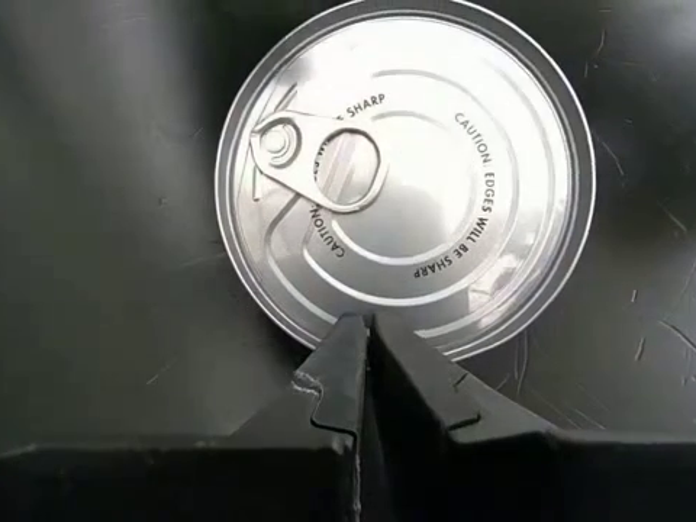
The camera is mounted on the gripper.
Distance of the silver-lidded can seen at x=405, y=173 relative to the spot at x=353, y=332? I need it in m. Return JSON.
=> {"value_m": 0.055}
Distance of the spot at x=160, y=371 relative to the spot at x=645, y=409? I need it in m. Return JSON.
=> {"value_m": 0.139}
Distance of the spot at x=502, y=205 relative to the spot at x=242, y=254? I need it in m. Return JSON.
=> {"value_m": 0.071}
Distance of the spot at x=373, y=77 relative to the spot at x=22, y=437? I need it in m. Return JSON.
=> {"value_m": 0.140}
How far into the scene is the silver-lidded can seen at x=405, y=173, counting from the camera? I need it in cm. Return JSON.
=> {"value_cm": 13.1}
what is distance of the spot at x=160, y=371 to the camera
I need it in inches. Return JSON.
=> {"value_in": 5.3}
